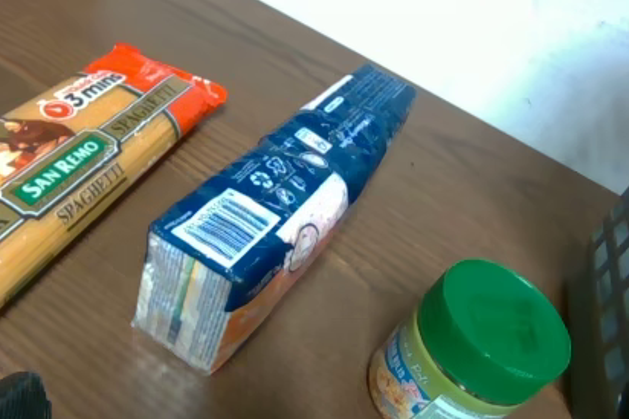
Looking at the green-lidded jar, how wide is it, in m?
About 0.062m.
What does the green-lidded jar measure lengthwise, in m?
About 0.100m.
How far away does the green-lidded jar sit from the point where this was shot, in m?
About 0.211m.
